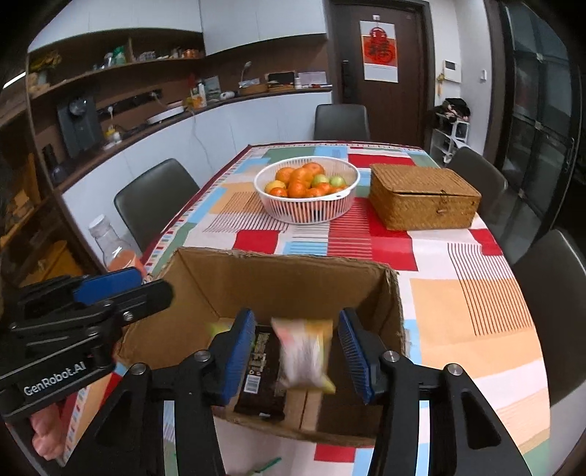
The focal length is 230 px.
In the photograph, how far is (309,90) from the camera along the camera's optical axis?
4.724 ft

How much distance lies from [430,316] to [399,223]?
0.211m

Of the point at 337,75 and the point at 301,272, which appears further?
the point at 337,75

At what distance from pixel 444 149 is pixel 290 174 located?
5.983 ft

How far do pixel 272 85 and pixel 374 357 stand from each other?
6.769ft

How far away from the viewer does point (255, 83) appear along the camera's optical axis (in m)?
1.610

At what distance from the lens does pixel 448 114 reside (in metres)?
1.296

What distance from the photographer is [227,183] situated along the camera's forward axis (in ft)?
2.315

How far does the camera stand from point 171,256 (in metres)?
0.227

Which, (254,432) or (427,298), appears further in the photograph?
(427,298)

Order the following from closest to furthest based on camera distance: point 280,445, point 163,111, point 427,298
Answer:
point 280,445 → point 427,298 → point 163,111

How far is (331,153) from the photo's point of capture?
842 millimetres

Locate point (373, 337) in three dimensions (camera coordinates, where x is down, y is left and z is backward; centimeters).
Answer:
(3.8, -3.4, -9.1)

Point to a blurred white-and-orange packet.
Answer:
(303, 353)

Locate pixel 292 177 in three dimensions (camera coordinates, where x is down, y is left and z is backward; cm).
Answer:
(-18.8, 1.0, -54.6)

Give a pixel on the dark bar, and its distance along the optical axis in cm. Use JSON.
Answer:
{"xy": [261, 380], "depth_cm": 23.7}

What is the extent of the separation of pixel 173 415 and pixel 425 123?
8.189 feet

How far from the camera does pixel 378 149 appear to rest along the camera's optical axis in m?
0.858

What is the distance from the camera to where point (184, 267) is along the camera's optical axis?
0.810ft
